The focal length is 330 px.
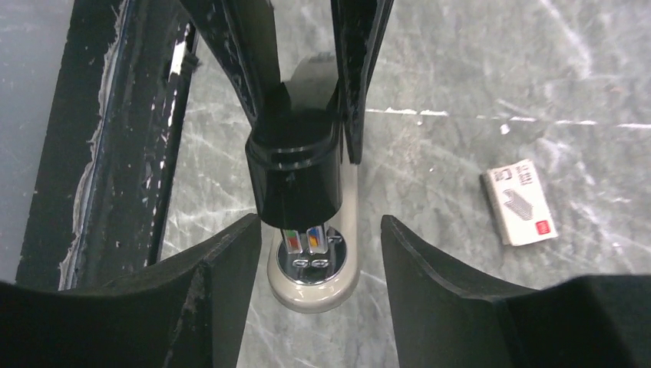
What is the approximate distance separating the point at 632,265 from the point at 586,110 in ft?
0.359

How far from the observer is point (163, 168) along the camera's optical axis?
0.904 ft

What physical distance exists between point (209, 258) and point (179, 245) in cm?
19.5

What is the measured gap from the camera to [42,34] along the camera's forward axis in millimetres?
309

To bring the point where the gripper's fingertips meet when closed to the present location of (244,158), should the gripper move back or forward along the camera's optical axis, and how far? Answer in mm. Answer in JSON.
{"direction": "forward", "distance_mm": 119}

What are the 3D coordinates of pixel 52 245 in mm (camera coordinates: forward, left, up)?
(274, 232, -53)

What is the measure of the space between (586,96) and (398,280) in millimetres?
228

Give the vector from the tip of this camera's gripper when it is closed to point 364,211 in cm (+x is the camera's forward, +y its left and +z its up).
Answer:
(9.9, -3.0, -0.3)

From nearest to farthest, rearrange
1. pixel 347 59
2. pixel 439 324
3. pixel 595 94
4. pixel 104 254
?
1. pixel 439 324
2. pixel 347 59
3. pixel 595 94
4. pixel 104 254

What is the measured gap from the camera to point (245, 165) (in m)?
0.267

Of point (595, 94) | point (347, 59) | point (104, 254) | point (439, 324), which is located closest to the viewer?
point (439, 324)

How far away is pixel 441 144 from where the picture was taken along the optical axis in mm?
247

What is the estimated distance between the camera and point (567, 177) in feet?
0.762

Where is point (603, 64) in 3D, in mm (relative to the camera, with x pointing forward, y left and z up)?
(240, -198, 86)

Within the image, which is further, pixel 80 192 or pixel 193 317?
pixel 80 192

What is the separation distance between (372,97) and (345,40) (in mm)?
166

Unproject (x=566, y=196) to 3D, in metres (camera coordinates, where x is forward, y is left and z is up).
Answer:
(0.230, -0.164, -0.010)

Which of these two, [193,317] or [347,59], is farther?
[347,59]

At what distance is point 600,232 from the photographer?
0.224 meters

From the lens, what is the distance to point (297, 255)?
0.118 m

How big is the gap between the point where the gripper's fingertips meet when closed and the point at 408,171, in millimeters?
120

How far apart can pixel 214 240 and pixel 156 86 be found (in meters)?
0.232

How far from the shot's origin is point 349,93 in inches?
4.34

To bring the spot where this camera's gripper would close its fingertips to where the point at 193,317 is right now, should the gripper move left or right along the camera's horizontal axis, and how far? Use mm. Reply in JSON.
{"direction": "left", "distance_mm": 27}

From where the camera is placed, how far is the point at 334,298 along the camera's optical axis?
121 millimetres

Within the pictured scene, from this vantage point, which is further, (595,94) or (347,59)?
(595,94)

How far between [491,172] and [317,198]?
0.174 meters
